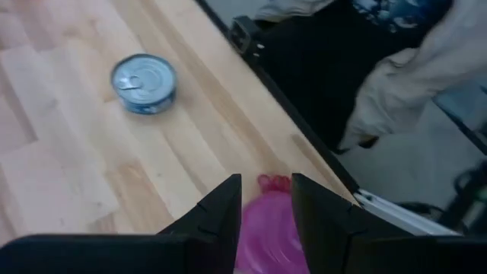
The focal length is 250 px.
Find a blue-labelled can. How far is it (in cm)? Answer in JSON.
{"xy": [144, 73], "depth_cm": 34.6}
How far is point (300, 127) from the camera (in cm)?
40.2
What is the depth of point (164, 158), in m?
0.331
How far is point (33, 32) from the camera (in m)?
0.366
